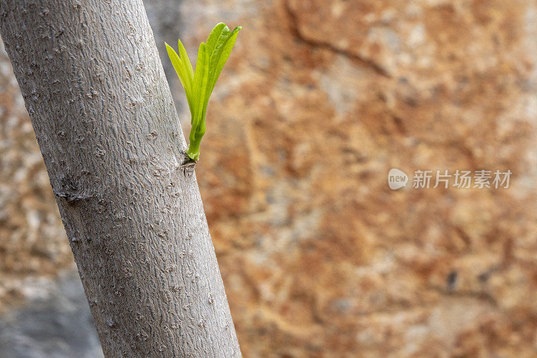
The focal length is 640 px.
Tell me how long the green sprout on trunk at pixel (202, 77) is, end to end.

0.062 metres

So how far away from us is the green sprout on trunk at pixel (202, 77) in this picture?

0.293 metres

